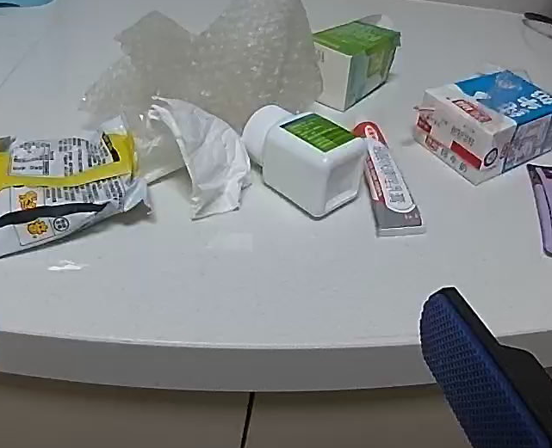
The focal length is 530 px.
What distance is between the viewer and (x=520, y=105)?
347 millimetres

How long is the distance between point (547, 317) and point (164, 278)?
0.656 feet

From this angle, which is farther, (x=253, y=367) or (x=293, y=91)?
(x=293, y=91)

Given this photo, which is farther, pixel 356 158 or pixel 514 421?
pixel 356 158

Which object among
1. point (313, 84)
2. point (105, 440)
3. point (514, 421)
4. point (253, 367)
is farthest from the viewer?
point (313, 84)

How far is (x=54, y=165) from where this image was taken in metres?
0.281

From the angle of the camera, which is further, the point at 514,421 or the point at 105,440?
the point at 105,440

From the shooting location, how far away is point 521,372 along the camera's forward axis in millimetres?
84

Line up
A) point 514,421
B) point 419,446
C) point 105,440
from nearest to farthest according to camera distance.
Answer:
point 514,421
point 105,440
point 419,446

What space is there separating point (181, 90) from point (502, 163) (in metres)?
0.227

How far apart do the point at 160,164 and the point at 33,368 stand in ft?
0.489

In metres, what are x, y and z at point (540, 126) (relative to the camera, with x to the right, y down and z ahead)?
(0.195, -0.064, 0.348)

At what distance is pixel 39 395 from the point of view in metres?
0.280

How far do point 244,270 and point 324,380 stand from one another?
0.222 ft

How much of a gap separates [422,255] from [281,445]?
0.514 feet

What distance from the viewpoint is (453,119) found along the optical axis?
0.336m

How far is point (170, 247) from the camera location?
0.888ft

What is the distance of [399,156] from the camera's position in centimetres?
35.6

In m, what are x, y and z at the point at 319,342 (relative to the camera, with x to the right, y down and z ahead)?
(0.020, 0.053, 0.234)

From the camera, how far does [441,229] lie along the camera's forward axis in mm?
300

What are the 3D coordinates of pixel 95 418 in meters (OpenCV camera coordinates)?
(-0.107, 0.123, 0.299)

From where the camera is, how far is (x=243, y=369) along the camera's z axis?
238mm

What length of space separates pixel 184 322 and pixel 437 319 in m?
0.147
